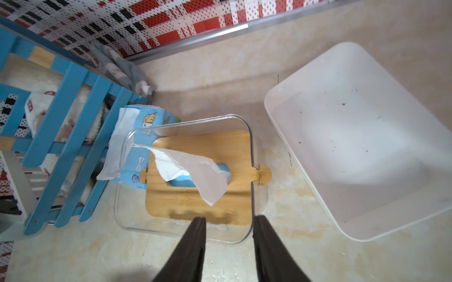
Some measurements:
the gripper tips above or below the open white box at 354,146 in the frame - Below
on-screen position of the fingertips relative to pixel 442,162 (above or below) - Below
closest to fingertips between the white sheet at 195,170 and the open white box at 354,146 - The white sheet
